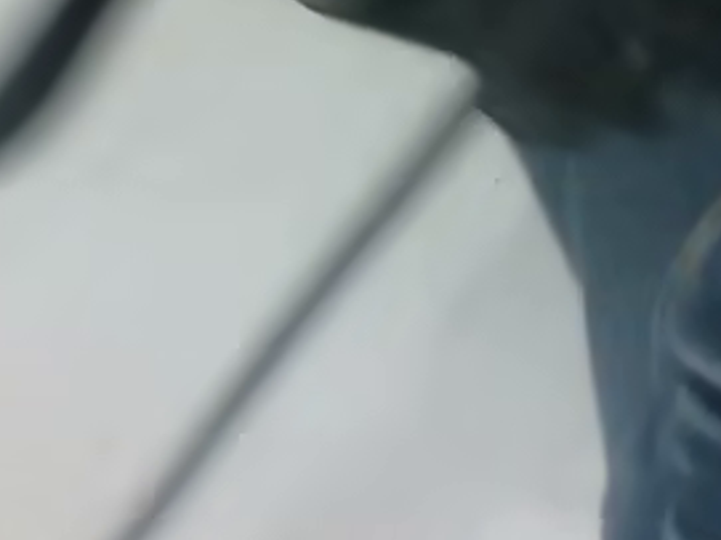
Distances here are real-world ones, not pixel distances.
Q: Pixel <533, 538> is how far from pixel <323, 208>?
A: 0.125 m.
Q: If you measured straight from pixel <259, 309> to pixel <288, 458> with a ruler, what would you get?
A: 0.048 m.
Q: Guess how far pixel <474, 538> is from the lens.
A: 0.406 m.
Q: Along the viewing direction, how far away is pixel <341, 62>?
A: 0.486 m.
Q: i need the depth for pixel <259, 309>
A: 0.480 m.
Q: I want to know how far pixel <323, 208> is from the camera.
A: 0.473 m.
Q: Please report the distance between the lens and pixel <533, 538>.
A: 0.394 m.
